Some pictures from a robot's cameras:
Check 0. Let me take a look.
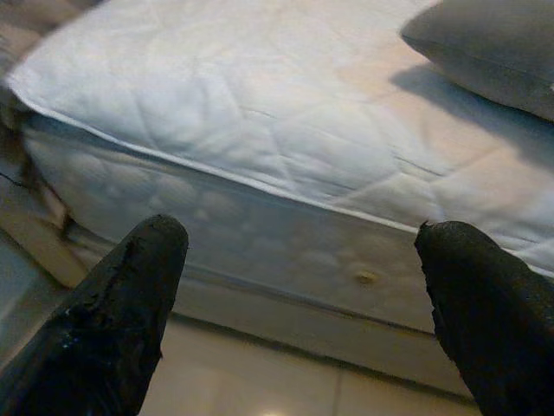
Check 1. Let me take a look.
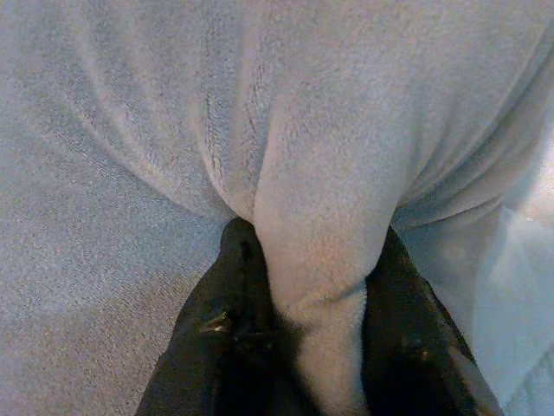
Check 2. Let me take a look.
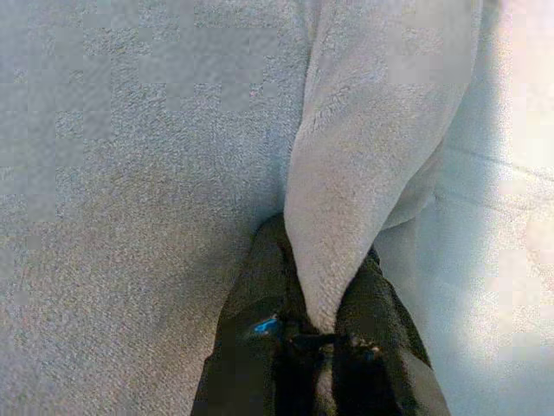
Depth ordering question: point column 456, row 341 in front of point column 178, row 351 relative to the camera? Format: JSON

{"estimate": false}

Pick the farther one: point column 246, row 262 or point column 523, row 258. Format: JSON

{"estimate": "point column 523, row 258"}

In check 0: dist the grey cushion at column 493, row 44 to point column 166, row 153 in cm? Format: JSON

{"estimate_cm": 36.0}

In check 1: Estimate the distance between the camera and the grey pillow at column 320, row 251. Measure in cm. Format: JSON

{"estimate_cm": 6.2}

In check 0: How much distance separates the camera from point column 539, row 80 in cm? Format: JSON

{"estimate_cm": 31.5}

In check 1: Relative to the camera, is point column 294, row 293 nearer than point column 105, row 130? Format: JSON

{"estimate": true}

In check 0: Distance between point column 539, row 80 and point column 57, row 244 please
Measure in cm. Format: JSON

{"estimate_cm": 74.8}

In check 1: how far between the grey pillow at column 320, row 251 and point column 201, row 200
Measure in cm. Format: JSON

{"estimate_cm": 3.9}

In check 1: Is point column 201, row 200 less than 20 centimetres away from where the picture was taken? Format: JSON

{"estimate": true}

